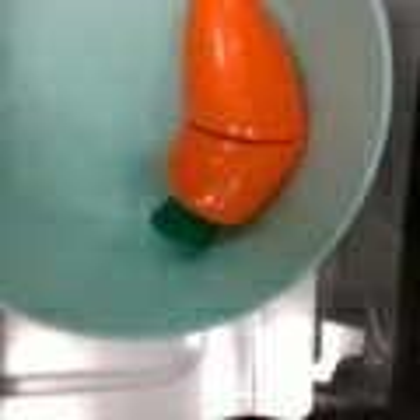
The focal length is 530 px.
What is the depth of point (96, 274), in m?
0.163
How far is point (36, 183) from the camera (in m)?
0.171
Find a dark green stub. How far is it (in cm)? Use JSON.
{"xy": [180, 225], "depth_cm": 15.7}
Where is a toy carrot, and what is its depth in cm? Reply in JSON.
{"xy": [243, 131], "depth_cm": 14.2}
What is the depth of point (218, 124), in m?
0.142
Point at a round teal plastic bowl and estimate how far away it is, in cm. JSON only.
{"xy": [92, 110], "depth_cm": 17.2}
